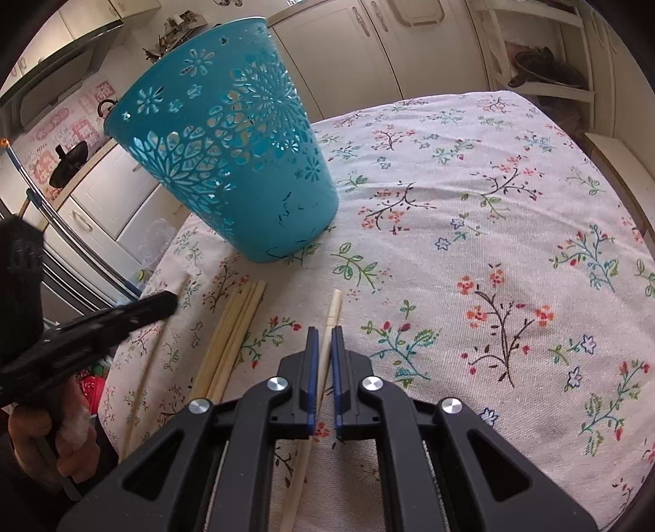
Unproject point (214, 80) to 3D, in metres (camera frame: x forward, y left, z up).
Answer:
(0.087, 0.056, 0.096)

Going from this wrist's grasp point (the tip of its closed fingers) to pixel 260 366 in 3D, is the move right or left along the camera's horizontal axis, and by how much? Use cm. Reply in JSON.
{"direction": "left", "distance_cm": 4.1}

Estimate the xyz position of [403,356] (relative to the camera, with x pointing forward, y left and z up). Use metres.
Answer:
(0.109, -0.035, -0.038)

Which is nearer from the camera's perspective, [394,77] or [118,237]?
[394,77]

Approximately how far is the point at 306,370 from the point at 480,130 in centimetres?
25.4

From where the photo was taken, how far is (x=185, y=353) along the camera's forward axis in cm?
17.1

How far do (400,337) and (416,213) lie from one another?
0.09m

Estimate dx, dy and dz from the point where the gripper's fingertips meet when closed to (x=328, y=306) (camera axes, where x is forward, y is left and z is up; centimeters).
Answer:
(1.6, 0.1, 1.8)

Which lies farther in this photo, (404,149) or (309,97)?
(309,97)

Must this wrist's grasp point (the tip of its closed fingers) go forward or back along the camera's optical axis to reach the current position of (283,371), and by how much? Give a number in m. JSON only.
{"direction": "back", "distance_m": 0.037}

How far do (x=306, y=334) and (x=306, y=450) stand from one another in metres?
0.06

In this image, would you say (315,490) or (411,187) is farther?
(411,187)

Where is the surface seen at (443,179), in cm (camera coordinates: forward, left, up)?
(16.6, -8.7, 7.1)

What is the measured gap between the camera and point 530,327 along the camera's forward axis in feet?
0.28

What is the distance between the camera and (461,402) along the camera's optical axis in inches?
2.59

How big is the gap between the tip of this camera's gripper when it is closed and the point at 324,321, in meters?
0.01

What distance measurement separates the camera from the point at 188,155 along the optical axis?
110 millimetres

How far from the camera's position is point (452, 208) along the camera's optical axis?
147 millimetres

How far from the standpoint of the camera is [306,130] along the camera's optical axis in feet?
0.49

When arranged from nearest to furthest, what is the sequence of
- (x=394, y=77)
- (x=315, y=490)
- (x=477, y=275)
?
(x=315, y=490) < (x=477, y=275) < (x=394, y=77)

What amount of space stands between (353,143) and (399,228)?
157 mm

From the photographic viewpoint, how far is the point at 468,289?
113 mm

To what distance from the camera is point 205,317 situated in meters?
0.19

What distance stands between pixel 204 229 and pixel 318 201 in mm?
187

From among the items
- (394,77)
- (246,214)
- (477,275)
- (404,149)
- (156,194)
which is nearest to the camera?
(477,275)

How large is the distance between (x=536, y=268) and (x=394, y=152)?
0.17 m

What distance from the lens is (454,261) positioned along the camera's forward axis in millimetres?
126
